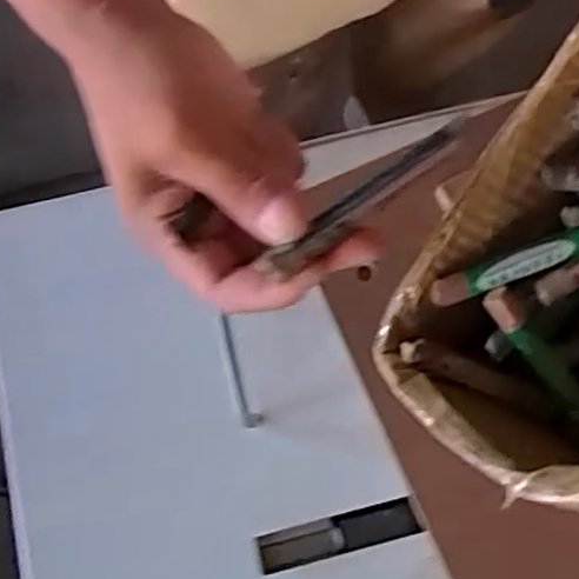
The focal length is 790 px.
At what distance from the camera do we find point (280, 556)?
0.52 metres

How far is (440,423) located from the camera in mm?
318

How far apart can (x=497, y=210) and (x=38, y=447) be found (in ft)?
1.17

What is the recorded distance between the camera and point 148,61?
0.30 m

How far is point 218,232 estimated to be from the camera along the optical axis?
12.63 inches

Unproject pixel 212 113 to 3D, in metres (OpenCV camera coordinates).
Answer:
(-0.030, -0.069, 0.306)

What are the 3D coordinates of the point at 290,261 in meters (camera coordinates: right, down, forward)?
(0.001, -0.011, 0.295)

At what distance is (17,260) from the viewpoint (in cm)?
55.9

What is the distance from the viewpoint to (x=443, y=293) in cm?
34.4

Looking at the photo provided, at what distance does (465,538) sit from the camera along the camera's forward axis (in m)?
0.49

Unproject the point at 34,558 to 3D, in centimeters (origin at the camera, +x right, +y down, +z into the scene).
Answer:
(-15.6, 16.4, 53.1)

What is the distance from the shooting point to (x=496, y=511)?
1.617 ft

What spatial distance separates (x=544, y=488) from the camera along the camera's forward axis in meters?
0.28

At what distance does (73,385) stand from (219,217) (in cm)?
30.0
